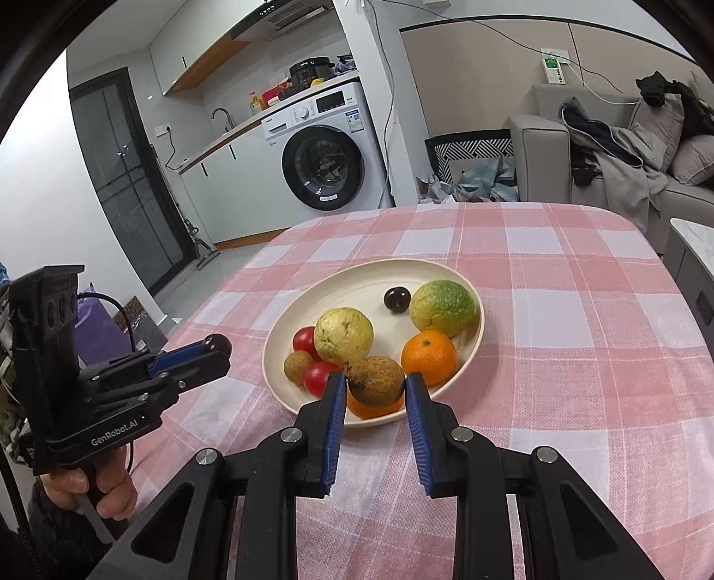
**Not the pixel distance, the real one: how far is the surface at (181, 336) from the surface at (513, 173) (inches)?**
Straight line: 69.5in.

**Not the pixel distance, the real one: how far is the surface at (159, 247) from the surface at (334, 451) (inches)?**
Straight line: 101.6in.

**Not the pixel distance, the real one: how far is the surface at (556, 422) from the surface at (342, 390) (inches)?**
Straight line: 5.8in.

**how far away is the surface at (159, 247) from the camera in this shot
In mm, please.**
Its depth is about 1975mm.

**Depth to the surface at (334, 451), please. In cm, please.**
The depth is 7.8cm.

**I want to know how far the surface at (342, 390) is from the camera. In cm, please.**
10.8cm or so.

